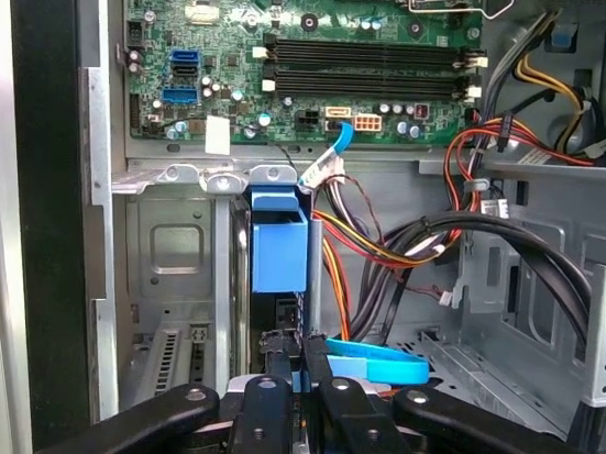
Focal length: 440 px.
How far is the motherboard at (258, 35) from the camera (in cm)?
30.9
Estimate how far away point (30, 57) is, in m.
0.13
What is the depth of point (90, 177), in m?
0.14
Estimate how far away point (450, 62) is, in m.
0.31
